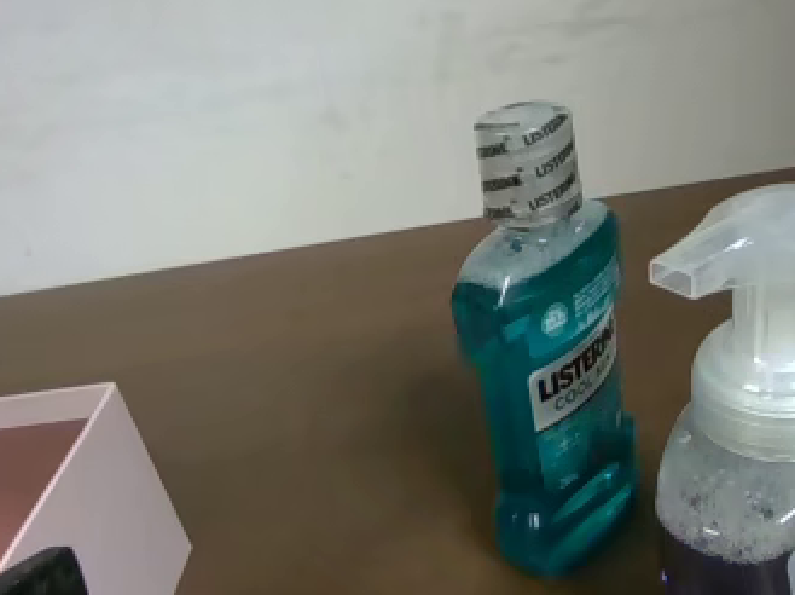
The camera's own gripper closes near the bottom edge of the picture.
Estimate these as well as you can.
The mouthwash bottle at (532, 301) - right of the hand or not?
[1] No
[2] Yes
2
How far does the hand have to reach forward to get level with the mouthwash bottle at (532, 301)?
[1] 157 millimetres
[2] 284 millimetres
1
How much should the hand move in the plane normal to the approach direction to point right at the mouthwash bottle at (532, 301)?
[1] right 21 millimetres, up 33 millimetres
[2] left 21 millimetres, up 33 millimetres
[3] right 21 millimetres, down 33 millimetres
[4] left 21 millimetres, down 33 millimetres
3
